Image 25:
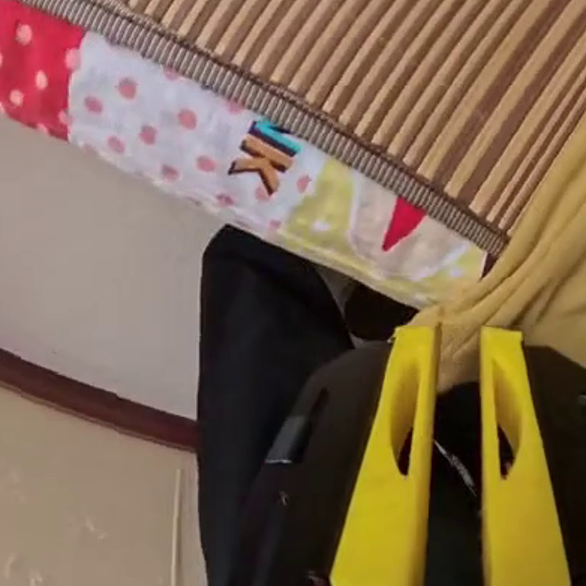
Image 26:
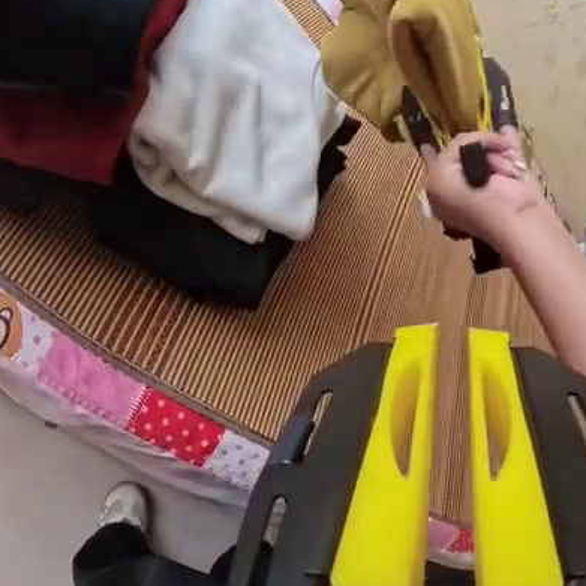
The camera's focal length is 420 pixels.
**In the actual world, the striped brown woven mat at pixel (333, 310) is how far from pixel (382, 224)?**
8.9 inches

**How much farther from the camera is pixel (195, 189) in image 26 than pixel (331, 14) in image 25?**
7.9 inches

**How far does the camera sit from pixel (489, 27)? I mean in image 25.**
8.4 inches

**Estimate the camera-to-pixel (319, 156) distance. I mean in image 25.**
10.2 inches

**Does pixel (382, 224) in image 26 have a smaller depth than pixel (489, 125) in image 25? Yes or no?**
no

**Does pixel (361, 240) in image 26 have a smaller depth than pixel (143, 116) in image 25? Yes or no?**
no

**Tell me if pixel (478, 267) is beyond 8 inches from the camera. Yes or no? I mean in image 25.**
yes

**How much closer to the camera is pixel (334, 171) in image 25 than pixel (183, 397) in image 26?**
8.4 inches

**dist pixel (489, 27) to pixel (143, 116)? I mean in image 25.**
8.7 inches

